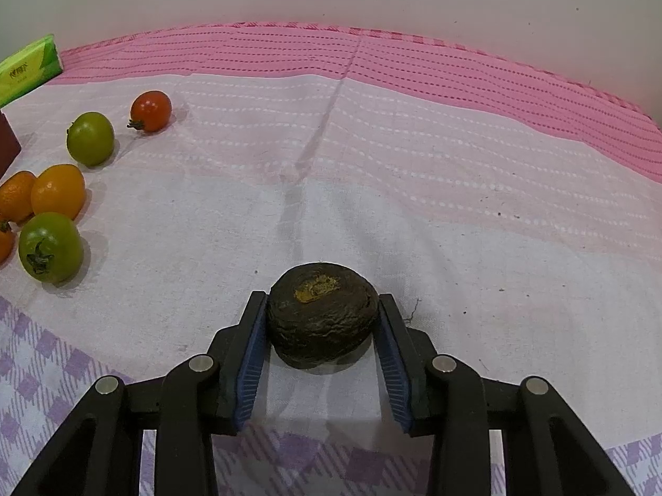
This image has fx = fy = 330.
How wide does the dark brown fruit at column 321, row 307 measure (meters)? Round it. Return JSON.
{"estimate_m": 0.04}
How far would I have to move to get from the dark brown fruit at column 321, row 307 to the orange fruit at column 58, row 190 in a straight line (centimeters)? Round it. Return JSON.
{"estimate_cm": 16}
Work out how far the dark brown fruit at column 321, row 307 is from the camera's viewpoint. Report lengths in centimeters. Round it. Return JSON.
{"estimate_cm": 10}
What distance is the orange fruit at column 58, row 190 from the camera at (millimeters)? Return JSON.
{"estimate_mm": 137}
